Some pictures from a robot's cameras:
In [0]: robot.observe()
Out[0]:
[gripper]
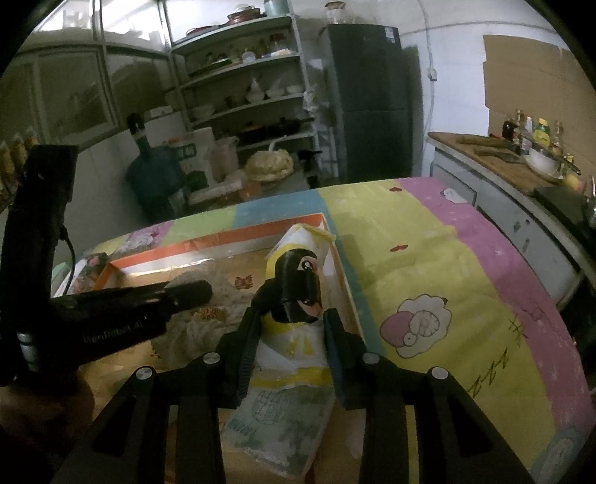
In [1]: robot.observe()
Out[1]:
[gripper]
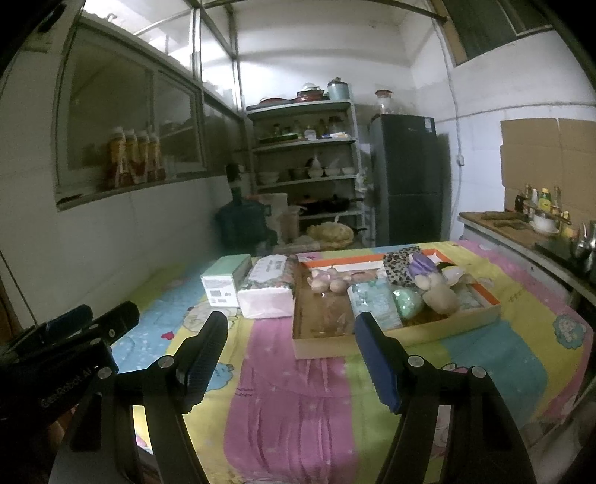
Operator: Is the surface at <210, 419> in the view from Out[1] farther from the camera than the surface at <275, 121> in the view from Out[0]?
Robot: No
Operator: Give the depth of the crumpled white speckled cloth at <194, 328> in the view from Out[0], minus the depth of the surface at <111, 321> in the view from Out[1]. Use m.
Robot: 0.044 m
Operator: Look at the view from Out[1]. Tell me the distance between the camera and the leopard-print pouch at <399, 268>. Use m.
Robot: 0.341 m
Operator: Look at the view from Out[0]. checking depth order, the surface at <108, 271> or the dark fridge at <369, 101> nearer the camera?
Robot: The surface at <108, 271>
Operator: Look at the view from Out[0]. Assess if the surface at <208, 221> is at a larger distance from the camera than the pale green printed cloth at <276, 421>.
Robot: Yes
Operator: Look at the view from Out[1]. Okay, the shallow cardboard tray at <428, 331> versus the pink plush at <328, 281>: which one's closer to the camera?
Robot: The shallow cardboard tray
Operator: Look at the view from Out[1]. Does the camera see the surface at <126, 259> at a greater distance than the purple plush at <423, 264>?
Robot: Yes
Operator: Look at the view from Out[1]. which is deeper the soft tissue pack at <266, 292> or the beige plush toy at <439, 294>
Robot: The soft tissue pack
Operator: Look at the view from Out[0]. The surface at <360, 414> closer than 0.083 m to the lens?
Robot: No
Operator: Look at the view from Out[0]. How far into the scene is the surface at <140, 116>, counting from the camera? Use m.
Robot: 0.694 m
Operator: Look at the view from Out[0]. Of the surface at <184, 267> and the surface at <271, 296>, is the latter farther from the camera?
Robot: No
